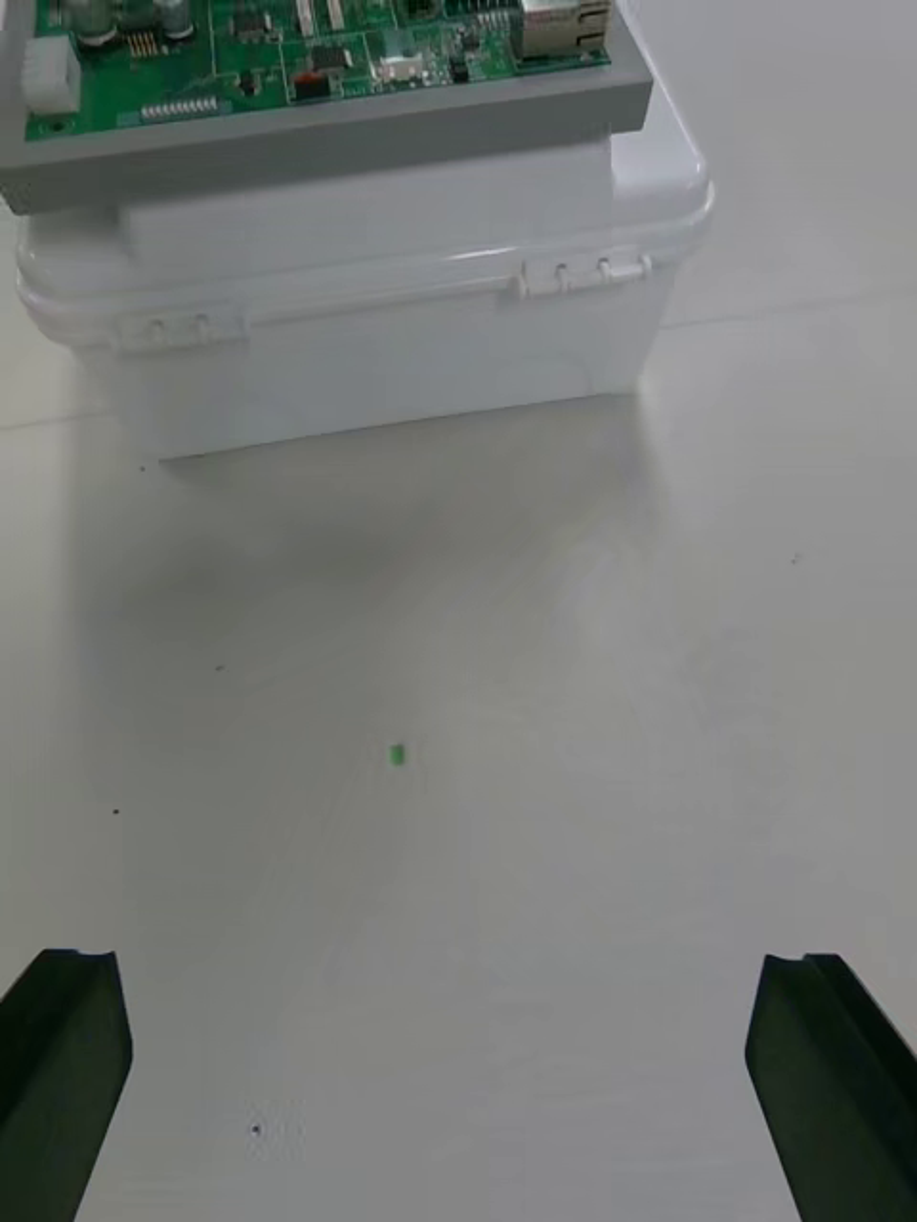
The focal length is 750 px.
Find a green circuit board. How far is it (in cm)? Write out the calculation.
Location: (230, 58)
Endpoints: (83, 69), (568, 69)
Size in the image = 568 - 83 = 485 px
Physical size ~ 14.7 cm
Distance from the camera = focal length * physical size / size in the image = 750 * 14.7 / 485 = 22.7 cm
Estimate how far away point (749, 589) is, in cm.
32.6
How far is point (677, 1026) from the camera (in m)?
0.26
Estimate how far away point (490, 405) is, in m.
0.36
